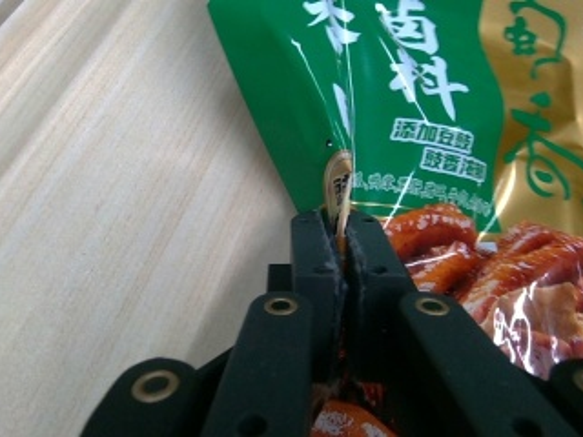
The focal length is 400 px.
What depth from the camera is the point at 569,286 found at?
0.322ft

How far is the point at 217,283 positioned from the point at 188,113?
0.056 meters

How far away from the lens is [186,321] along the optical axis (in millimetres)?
103

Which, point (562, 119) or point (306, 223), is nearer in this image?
point (306, 223)

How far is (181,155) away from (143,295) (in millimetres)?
44

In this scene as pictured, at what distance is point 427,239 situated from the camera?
94 millimetres

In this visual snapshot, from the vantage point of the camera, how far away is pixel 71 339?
0.318 ft

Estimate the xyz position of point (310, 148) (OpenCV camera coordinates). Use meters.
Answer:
(0.005, -0.017, 0.099)

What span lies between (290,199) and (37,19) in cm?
10.6

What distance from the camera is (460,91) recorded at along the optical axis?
0.114m

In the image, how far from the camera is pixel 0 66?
0.402 ft

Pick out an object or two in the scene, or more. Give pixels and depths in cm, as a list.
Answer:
- pouch (421, 101): 10.7 cm

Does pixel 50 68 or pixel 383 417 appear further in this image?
pixel 50 68

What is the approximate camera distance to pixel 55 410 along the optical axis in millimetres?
91

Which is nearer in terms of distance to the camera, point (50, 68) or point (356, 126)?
point (356, 126)

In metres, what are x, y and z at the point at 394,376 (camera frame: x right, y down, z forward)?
(0.019, 0.029, 0.073)

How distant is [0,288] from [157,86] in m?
0.074

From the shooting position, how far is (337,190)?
94mm
